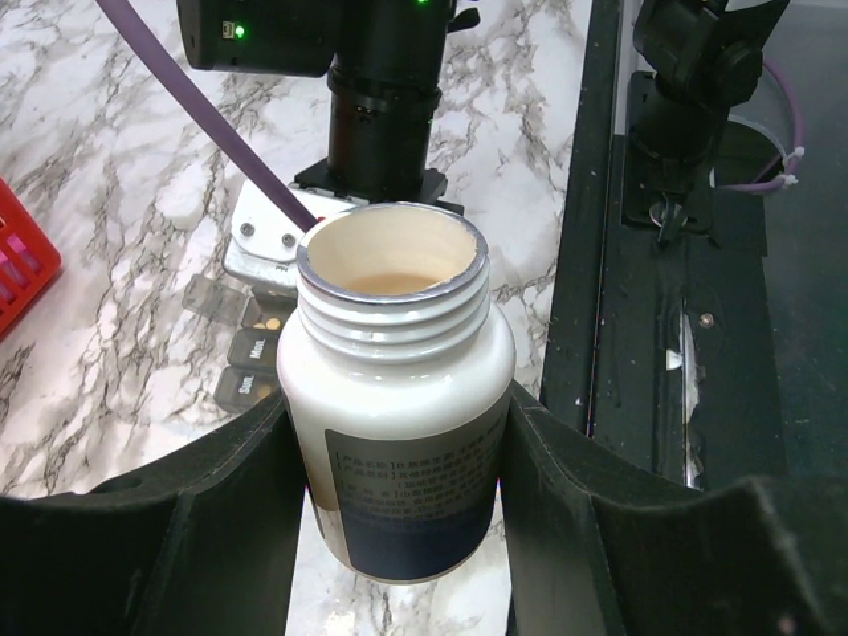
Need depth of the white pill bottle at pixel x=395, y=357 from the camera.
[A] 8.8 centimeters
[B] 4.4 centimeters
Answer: [A] 8.8 centimeters
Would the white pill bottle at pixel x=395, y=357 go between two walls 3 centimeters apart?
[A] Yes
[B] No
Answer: [B] No
